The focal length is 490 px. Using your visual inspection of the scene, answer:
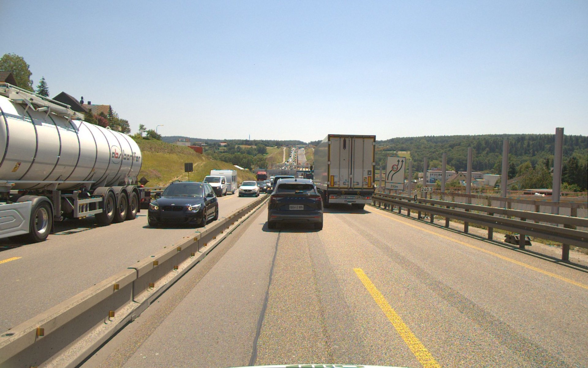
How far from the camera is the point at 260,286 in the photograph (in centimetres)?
726

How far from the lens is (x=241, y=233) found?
14.6m

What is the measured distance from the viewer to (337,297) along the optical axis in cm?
660

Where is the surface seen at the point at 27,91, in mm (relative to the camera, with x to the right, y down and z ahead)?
(-6221, -1960, 11330)

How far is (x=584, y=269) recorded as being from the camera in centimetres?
924

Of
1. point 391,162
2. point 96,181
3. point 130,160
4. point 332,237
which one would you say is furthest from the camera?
point 391,162

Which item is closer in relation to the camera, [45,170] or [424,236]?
[45,170]

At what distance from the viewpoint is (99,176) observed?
16481mm

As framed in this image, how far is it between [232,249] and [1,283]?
482 cm

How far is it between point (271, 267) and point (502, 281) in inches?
154

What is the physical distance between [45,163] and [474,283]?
10.5m

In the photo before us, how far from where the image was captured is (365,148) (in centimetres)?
2652

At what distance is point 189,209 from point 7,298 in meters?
10.3

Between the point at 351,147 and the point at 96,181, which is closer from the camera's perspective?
the point at 96,181

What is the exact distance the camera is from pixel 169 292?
672 cm

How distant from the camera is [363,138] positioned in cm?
2650

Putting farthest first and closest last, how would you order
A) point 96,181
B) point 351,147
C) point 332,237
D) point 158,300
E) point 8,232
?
point 351,147, point 96,181, point 332,237, point 8,232, point 158,300

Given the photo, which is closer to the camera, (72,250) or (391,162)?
(72,250)

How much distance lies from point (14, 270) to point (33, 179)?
15.8 ft

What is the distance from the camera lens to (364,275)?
8239 millimetres

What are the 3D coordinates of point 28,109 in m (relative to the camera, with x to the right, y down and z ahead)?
(-6.61, -1.65, 12.09)

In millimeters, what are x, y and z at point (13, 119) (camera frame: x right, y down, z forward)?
(-6485, -1323, 11234)

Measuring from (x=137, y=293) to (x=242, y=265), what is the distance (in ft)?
11.2
